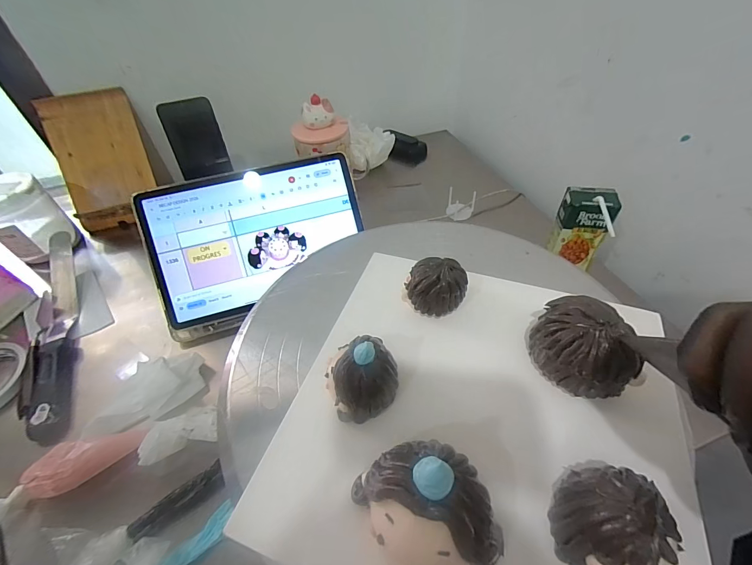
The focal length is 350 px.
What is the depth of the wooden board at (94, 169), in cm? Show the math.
Endpoints: (78, 93), (127, 224)
Real size ≈ 22.5 cm
Apparent size = sqrt((127 - 78)^2 + (224 - 93)^2) = 140 px
Depth = focal length * real size / apparent size = 350 * 22.5 / 140 = 56.2 cm
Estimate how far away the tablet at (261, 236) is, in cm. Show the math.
Endpoints: (151, 271), (360, 215)
Real size ≈ 26.9 cm
Apparent size = sqrt((360 - 151)^2 + (271 - 215)^2) = 216 px
Depth = focal length * real size / apparent size = 350 * 26.9 / 216 = 43.6 cm
